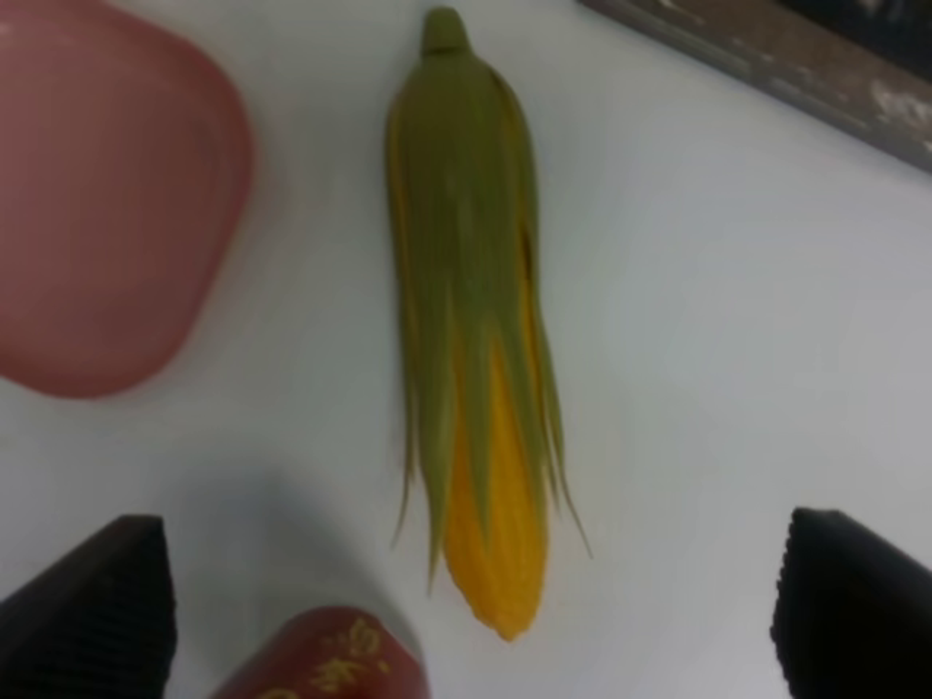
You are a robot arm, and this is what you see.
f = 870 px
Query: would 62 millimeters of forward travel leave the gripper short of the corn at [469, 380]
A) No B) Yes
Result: B
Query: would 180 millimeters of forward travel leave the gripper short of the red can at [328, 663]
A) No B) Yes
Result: A
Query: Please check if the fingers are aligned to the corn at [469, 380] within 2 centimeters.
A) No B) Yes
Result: A
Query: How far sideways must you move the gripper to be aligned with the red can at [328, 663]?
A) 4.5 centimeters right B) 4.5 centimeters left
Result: B
